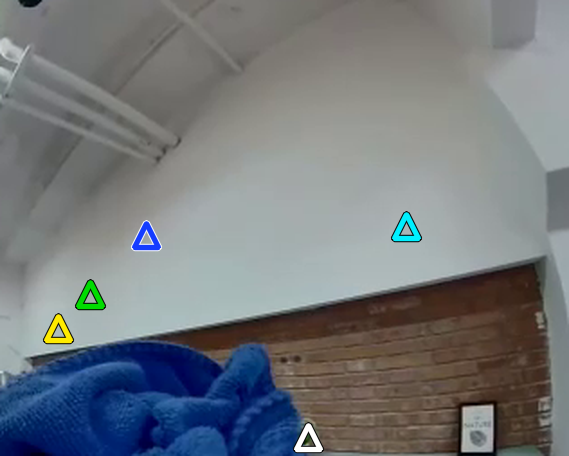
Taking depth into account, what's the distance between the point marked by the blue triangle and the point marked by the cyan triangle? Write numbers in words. One hundred sixty-one centimetres
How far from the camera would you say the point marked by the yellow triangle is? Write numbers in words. Two hundred fifteen centimetres
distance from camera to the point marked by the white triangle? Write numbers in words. Ninety-four centimetres
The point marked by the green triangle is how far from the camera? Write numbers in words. One hundred ninety-eight centimetres
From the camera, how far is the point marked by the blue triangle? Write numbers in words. One hundred eighty-one centimetres
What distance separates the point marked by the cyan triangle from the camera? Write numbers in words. One hundred twelve centimetres
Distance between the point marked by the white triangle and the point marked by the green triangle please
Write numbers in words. Two hundred seventeen centimetres
